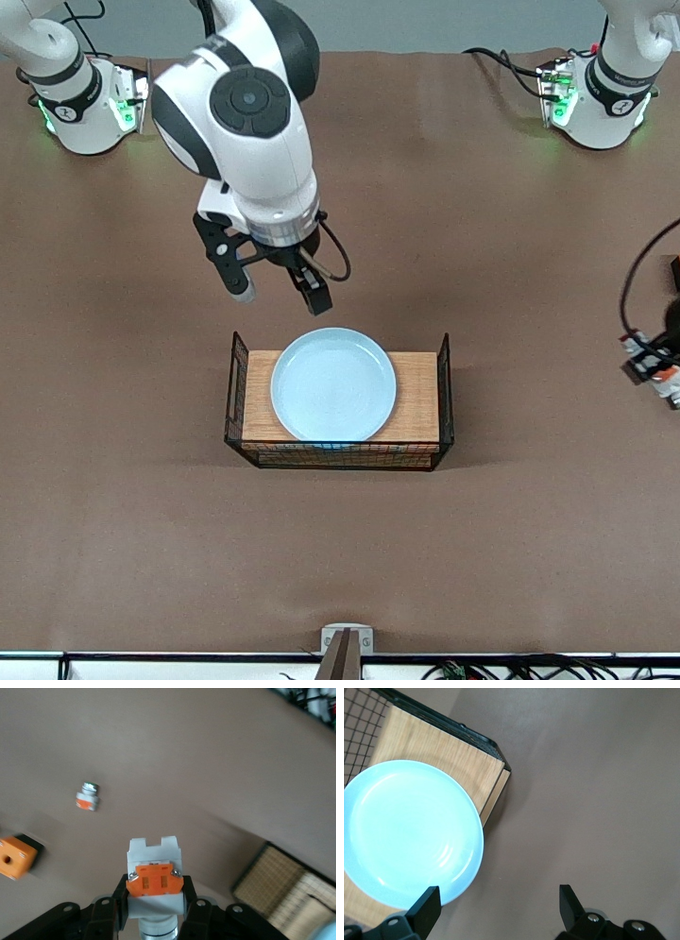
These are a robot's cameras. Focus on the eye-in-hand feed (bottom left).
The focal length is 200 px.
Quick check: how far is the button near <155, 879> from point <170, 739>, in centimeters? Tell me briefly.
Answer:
Close to 40.5 centimeters.
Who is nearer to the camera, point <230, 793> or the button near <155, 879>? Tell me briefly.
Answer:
the button near <155, 879>
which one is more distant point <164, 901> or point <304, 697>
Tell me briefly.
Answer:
Probably point <304, 697>.
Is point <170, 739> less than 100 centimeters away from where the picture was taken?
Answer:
yes
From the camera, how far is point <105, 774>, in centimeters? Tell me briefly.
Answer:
49.4 centimeters.
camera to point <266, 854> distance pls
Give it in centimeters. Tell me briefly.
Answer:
Looks like 49.0 centimeters.
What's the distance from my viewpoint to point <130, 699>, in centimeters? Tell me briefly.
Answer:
Roughly 46.5 centimeters from the viewpoint.
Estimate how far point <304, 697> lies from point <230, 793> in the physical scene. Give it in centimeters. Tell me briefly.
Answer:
Estimated: 25.3 centimeters.
